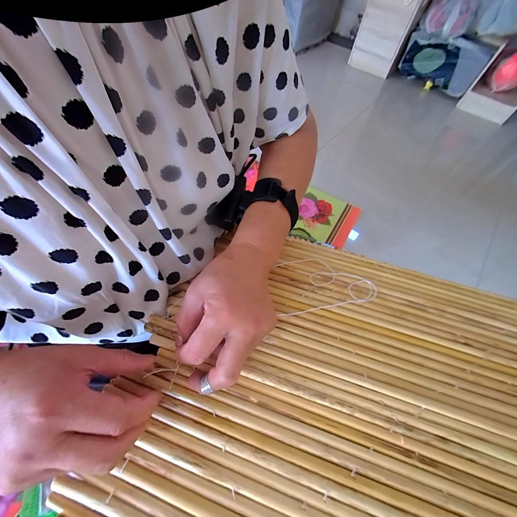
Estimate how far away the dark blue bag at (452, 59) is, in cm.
114.8
